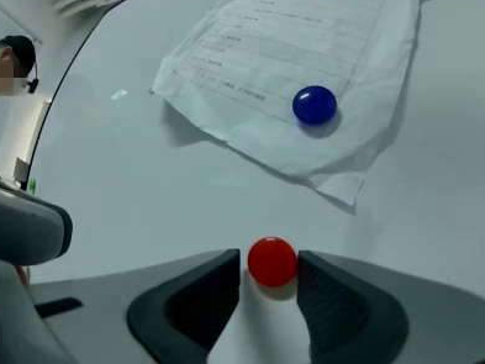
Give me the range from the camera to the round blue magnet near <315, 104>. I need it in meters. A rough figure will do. around 0.12 m
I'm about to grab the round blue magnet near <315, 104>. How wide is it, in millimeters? around 28 mm
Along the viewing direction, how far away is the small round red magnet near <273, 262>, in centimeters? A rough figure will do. around 11 cm
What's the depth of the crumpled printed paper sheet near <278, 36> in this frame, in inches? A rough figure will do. around 6 in
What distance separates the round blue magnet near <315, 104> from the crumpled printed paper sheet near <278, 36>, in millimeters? around 86 mm
